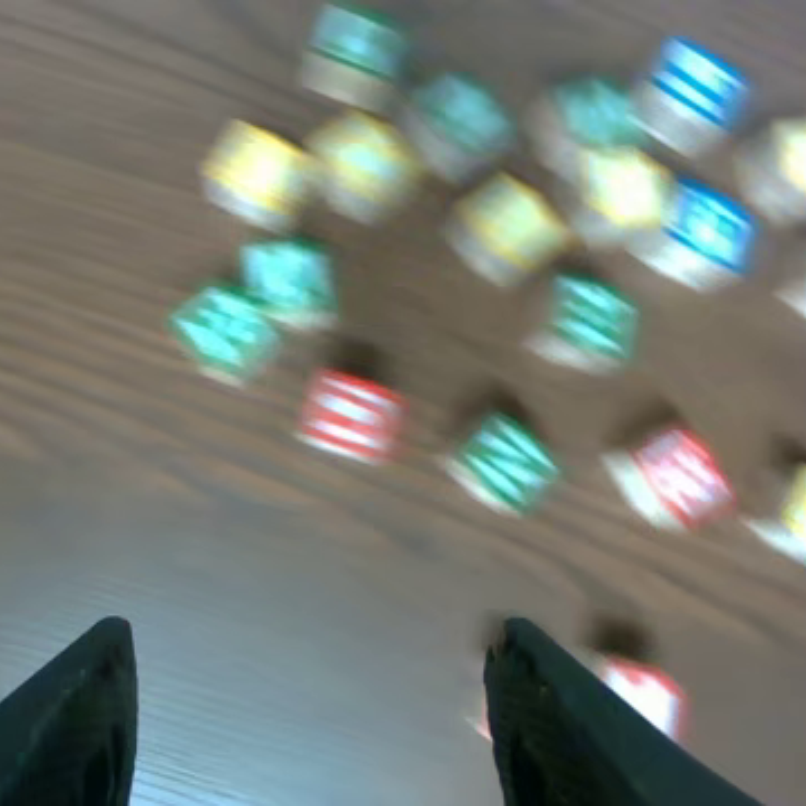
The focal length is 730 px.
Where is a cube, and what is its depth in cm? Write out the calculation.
Position in the image: (509, 233)
Edges: (467, 261), (544, 199)
Span in pixels = sqrt((544 - 467)^2 + (261 - 199)^2) = 99 px
Physical span ≈ 4.4 cm
Distance from the camera = focal length * physical span / span in pixels = 730 * 4.4 / 99 = 32.4 cm
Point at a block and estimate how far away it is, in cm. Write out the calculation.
Position in the image: (225, 332)
Edges: (192, 359), (258, 308)
Span in pixels = sqrt((258 - 192)^2 + (359 - 308)^2) = 83 px
Physical span ≈ 3.5 cm
Distance from the camera = focal length * physical span / span in pixels = 730 * 3.5 / 83 = 30.8 cm
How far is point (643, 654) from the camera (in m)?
0.335
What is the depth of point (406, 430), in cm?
34.1
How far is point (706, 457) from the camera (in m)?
0.317
